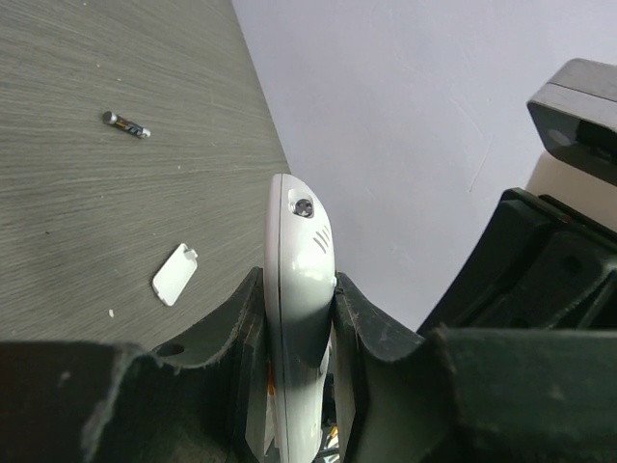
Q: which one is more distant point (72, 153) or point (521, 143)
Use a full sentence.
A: Of point (72, 153) and point (521, 143), the more distant from the viewpoint is point (521, 143).
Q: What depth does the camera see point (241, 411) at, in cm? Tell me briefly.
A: Point (241, 411) lies at roughly 7.7 centimetres from the camera.
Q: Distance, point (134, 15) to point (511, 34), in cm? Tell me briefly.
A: The straight-line distance between point (134, 15) and point (511, 34) is 59.2 centimetres.
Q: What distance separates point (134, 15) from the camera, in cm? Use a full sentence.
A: The estimated depth of point (134, 15) from the camera is 37.9 centimetres.
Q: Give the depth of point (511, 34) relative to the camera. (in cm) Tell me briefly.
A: By my estimate, point (511, 34) is 63.5 centimetres from the camera.
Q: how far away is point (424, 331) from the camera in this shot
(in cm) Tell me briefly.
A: The distance between the lens and point (424, 331) is 18.2 centimetres.
